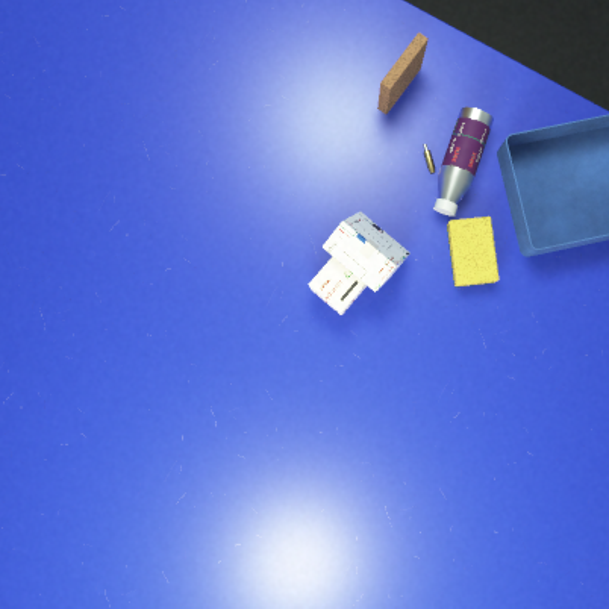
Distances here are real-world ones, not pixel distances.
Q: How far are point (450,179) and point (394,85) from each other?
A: 6 in.
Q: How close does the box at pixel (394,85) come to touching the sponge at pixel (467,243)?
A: 7 in.
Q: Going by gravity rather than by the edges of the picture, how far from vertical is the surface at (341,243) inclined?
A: 66°.
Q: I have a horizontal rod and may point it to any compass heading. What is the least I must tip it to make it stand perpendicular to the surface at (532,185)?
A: 90°.
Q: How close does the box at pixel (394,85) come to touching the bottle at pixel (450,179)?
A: 3 in.
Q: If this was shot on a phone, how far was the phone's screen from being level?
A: 5°.
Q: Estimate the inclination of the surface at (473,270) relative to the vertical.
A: 90°.
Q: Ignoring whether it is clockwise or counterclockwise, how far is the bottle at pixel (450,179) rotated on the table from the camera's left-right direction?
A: 70°.
